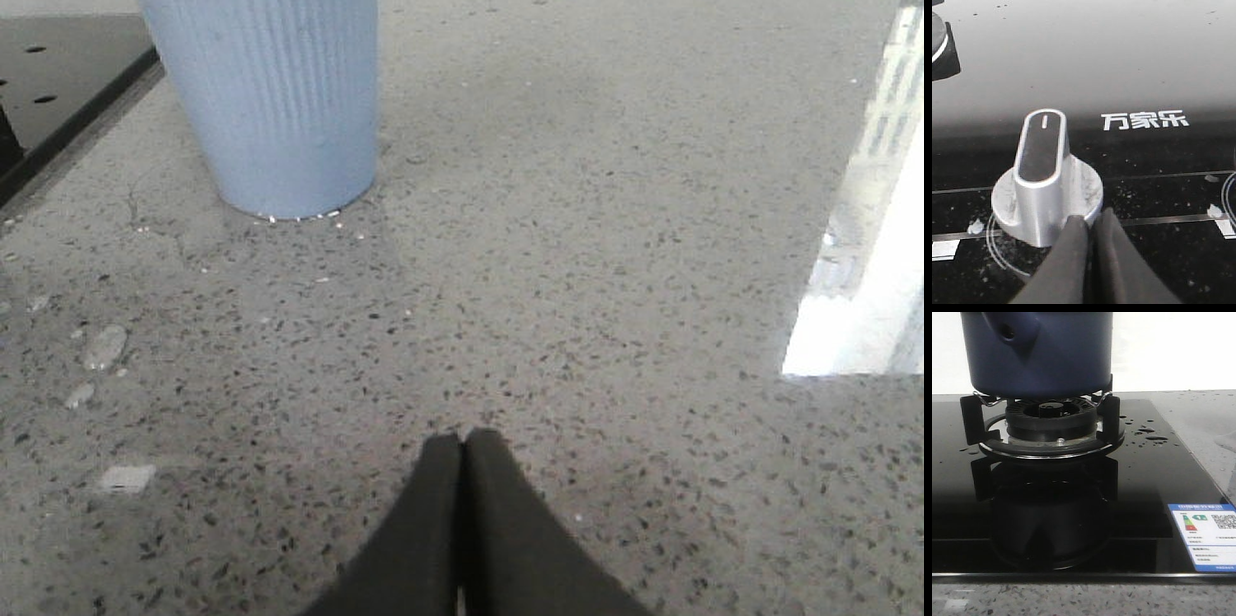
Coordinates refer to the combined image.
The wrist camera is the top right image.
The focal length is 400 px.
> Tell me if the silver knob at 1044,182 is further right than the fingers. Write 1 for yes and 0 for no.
0
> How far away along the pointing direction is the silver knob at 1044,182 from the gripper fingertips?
1.6 centimetres.
